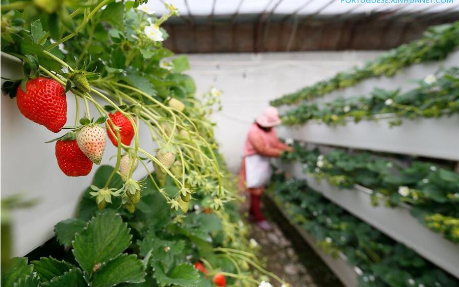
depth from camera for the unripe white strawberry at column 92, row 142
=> Estimated at 27.8 centimetres.
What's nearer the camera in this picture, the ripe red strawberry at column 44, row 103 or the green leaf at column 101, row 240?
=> The ripe red strawberry, I think.
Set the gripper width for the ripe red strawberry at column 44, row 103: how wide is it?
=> That'd be about 4.0 centimetres.
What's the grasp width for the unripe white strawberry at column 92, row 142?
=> About 2.3 centimetres, judging by the image.
